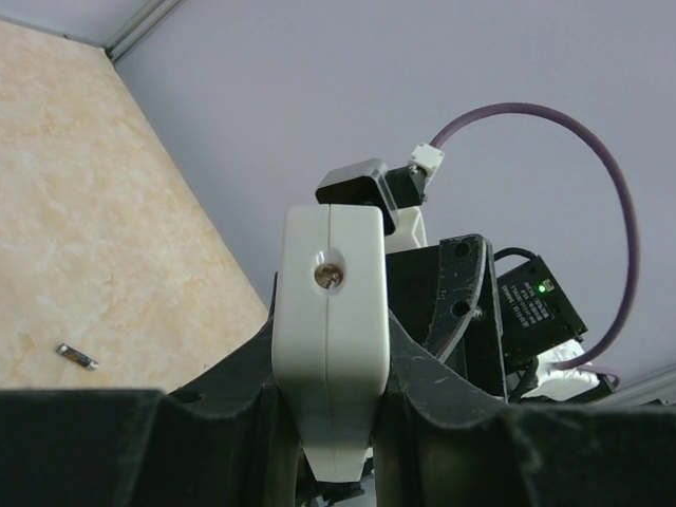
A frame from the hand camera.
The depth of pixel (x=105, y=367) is 495 millimetres.
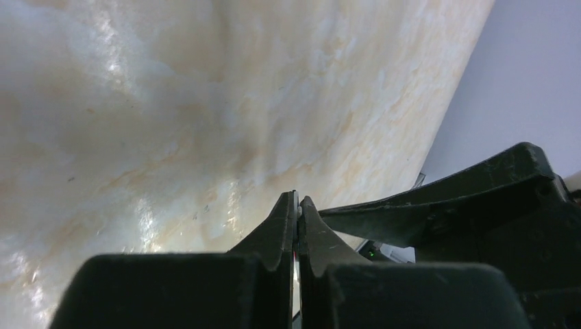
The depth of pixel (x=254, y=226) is 203 millimetres.
